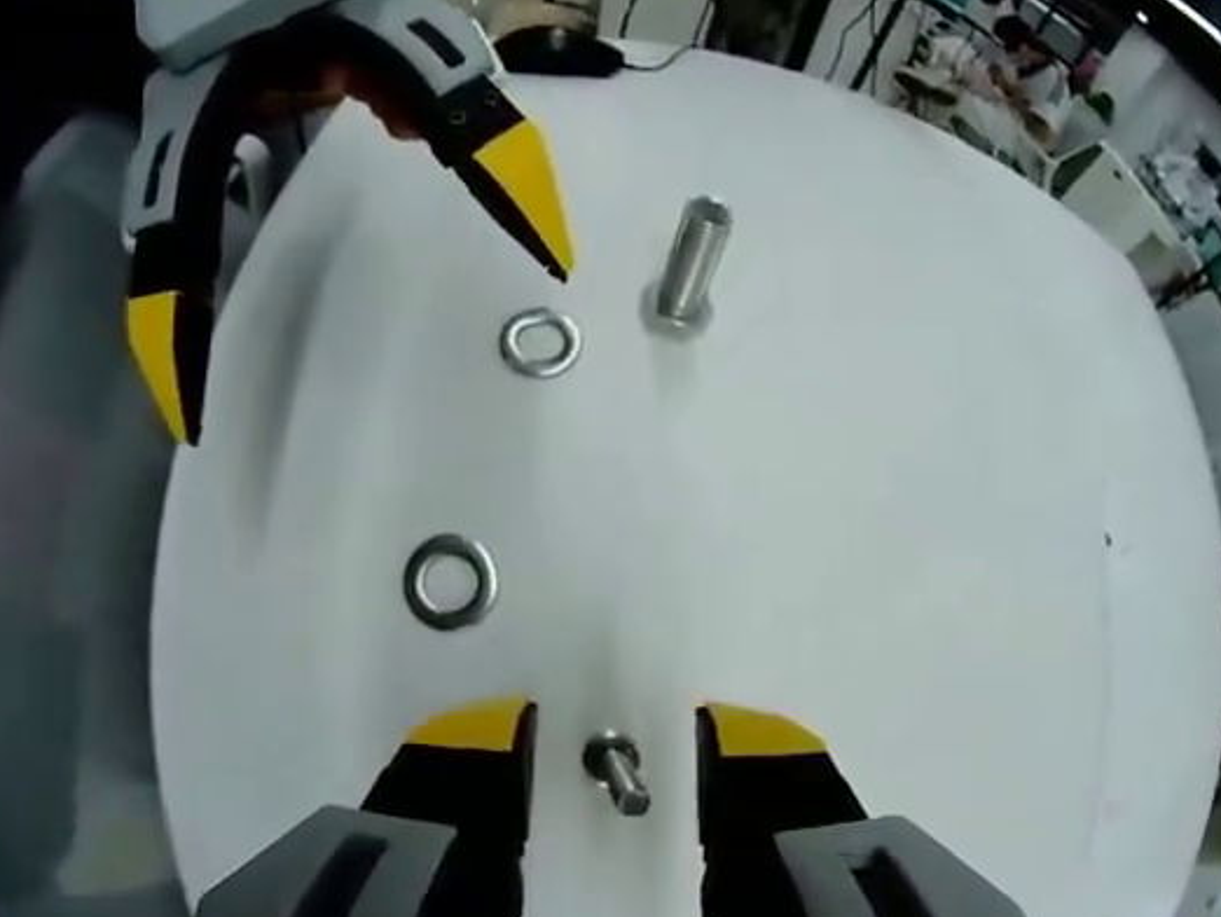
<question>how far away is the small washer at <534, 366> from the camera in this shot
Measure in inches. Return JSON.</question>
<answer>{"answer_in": 8.1}</answer>
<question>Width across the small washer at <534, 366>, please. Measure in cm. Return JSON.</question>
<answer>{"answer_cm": 3.5}</answer>
